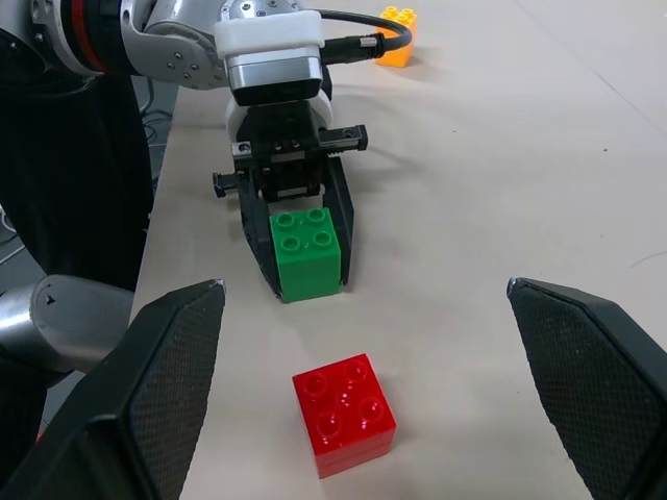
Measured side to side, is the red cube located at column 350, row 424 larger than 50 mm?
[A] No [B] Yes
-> [A]
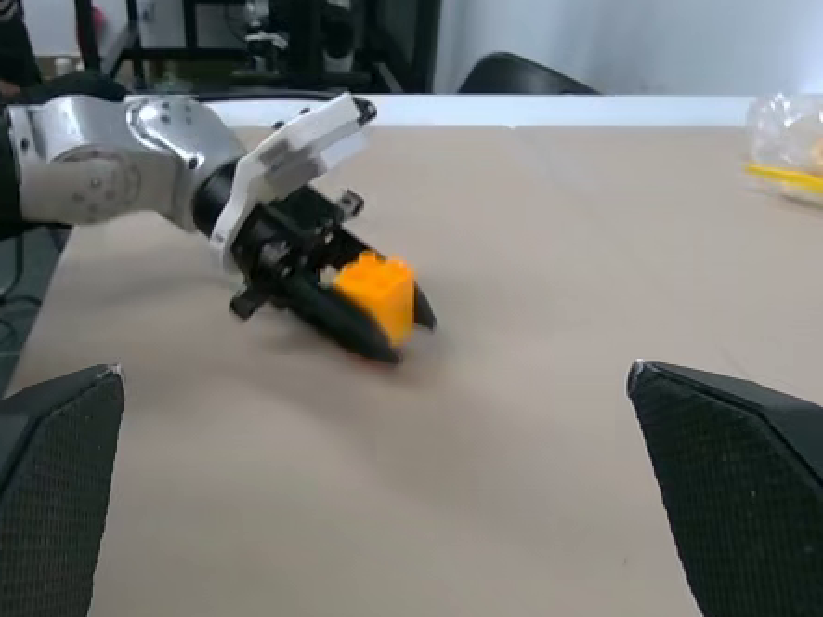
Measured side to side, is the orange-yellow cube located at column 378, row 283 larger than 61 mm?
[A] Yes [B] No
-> [B]
